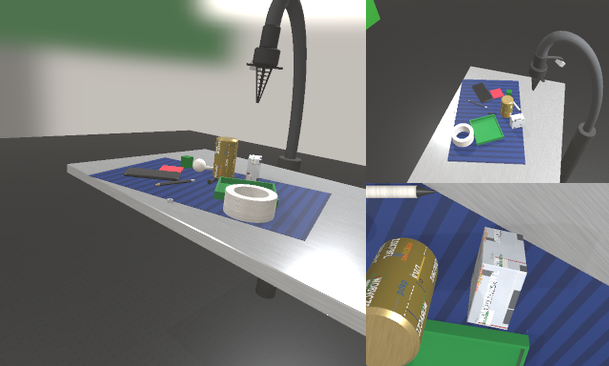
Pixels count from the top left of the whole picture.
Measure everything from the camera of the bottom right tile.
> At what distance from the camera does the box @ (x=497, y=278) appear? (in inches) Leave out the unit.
12.6
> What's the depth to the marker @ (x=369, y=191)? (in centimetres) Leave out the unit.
34.3
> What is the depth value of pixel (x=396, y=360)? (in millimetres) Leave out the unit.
302
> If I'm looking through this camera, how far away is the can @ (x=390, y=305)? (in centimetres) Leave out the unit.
28.4
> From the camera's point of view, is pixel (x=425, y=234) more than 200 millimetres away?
Yes.
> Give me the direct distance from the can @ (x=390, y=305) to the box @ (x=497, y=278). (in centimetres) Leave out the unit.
9.2
